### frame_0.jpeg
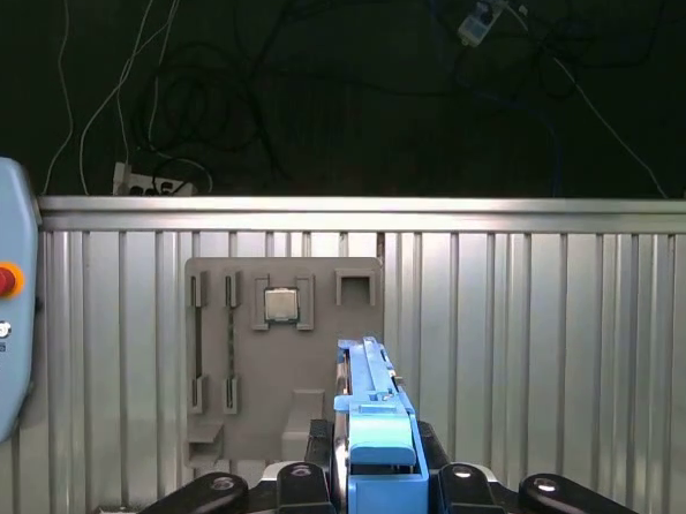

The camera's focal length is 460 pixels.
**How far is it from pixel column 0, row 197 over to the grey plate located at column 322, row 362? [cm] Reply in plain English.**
~36.3 cm

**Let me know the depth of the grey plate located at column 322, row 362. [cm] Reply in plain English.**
About 48.1 cm from the camera.

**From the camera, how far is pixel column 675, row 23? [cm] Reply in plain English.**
That's 132.5 cm.

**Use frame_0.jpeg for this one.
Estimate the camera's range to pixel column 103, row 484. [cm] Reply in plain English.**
Close to 48.9 cm.

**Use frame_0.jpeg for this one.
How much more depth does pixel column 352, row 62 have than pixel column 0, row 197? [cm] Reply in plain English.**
Just about 85.6 cm.

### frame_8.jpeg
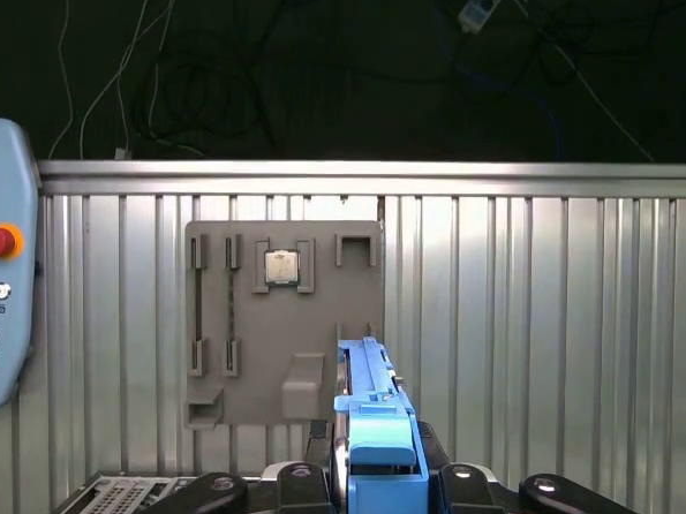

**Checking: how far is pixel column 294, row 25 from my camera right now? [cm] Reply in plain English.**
129.9 cm or so.

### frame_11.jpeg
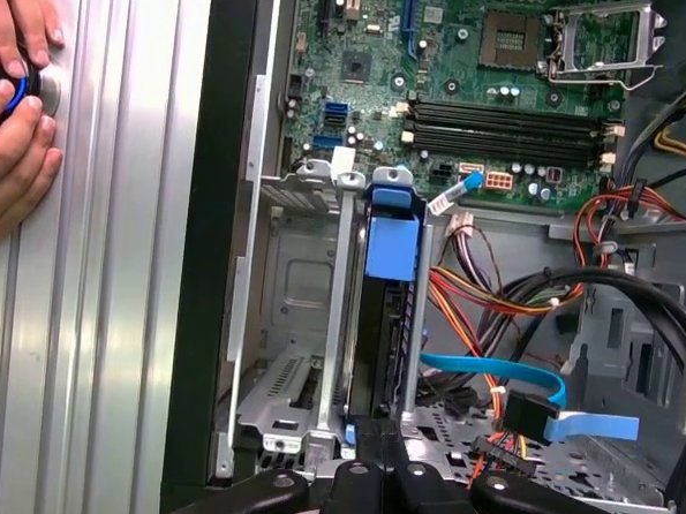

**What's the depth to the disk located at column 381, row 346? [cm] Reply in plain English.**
20.3 cm, roughly.

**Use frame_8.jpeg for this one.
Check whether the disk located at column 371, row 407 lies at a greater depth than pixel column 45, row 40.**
No.

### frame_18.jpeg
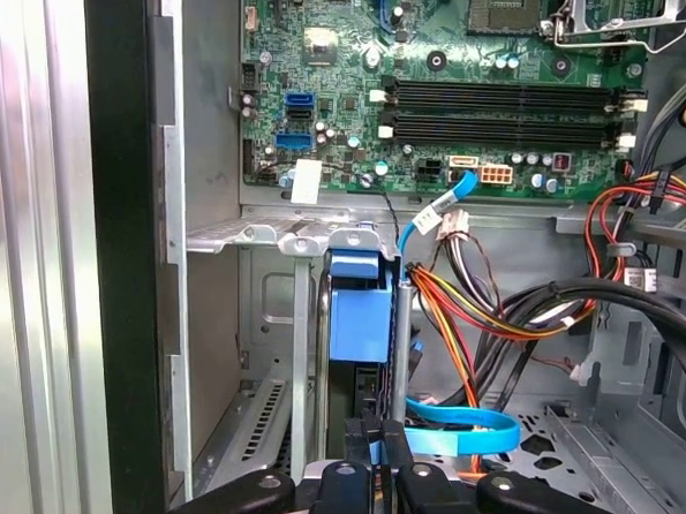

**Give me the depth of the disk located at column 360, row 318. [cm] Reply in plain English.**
It's about 16.1 cm away.

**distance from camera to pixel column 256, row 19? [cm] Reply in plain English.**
About 27.7 cm.

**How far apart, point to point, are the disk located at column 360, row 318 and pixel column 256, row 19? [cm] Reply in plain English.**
They're about 21.1 cm apart.

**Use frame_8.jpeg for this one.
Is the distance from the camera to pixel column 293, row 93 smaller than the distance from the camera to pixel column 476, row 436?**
No.

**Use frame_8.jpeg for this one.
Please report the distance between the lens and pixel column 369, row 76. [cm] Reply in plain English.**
It's about 130.9 cm away.

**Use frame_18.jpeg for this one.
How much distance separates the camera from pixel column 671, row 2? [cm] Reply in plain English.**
Pixel column 671, row 2 sits about 24.5 cm away.

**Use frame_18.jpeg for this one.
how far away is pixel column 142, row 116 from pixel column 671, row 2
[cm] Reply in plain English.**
The distance is about 27.7 cm.

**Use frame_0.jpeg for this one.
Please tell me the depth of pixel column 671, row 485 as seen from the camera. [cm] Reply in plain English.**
About 49.4 cm from the camera.

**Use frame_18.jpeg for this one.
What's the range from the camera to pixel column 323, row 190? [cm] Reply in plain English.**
Around 29.7 cm.

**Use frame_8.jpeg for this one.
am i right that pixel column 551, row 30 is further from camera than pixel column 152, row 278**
Yes.

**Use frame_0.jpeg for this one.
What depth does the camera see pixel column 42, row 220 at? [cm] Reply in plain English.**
Close to 48.4 cm.

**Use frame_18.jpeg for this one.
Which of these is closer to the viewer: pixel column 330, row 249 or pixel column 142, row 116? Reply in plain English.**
That's pixel column 142, row 116.

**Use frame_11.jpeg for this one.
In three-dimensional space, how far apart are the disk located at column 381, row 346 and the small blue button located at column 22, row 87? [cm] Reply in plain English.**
Around 33.4 cm.

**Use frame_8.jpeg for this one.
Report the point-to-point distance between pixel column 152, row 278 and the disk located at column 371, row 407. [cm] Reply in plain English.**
About 41.1 cm apart.

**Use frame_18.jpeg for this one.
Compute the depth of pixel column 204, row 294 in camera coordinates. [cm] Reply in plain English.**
The camera is 24.2 cm from pixel column 204, row 294.

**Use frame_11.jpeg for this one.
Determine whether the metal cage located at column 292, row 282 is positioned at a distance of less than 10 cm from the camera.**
No.

